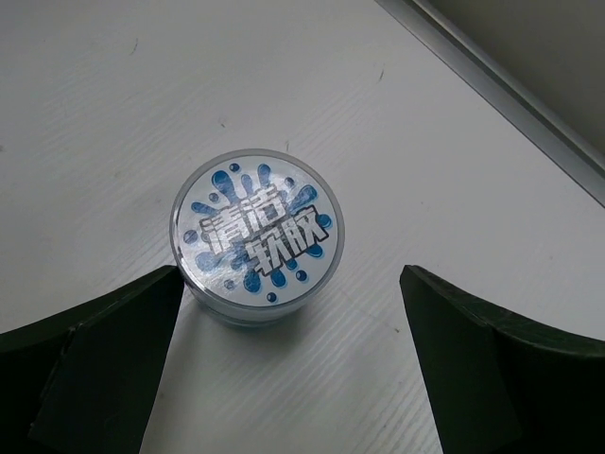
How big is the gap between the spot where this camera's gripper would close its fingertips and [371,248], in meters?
0.080

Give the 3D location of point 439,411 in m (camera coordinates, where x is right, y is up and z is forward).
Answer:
(0.040, -0.054, 0.111)

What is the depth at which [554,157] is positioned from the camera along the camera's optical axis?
28.3cm

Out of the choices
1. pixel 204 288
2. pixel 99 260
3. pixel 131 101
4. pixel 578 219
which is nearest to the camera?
pixel 204 288

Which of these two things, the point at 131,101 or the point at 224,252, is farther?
the point at 131,101

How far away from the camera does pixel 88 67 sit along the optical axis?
0.706 ft

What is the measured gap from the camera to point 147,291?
118mm

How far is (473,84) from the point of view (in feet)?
0.948

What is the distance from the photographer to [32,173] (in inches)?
7.49

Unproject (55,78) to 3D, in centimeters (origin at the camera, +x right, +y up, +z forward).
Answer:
(-14.3, 8.8, 20.9)

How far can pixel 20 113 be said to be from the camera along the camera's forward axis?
0.199 m

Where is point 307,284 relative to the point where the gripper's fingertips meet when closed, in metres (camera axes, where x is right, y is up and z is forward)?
(0.007, -0.002, -0.018)

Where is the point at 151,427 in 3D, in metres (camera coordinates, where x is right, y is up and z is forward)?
(-0.070, -0.089, 0.167)

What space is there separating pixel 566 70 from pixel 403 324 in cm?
24.2

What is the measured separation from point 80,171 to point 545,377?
0.217 m

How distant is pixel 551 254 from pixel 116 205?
0.267 meters

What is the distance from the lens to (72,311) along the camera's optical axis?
0.096m

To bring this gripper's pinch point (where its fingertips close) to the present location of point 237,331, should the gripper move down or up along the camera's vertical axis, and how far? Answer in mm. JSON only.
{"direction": "down", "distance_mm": 34}

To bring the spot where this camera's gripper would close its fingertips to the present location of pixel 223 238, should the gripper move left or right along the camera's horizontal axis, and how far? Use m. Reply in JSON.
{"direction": "left", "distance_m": 0.023}

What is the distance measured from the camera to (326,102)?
0.790 ft

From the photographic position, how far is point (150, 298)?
0.397 ft

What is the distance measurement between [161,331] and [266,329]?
0.229ft

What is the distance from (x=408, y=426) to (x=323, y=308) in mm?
74

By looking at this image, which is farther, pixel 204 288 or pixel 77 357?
pixel 204 288

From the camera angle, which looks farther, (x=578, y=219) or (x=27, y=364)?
(x=578, y=219)

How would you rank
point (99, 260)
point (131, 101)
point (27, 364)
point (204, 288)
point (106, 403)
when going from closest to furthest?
point (27, 364) < point (106, 403) < point (204, 288) < point (99, 260) < point (131, 101)

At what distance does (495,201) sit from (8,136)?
290 mm
